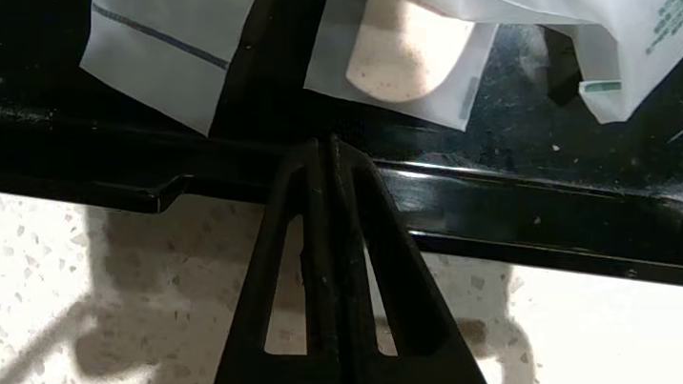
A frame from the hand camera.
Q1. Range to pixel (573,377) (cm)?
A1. I'd say 18 cm.

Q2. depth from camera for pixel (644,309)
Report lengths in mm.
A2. The camera is 174 mm from pixel (644,309).

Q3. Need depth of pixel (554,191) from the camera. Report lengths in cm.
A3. Looks like 15 cm.

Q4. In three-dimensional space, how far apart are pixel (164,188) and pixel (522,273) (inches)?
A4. The distance is about 4 in.

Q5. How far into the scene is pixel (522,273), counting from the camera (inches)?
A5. 7 in or so.

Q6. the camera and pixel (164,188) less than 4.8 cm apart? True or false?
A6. false

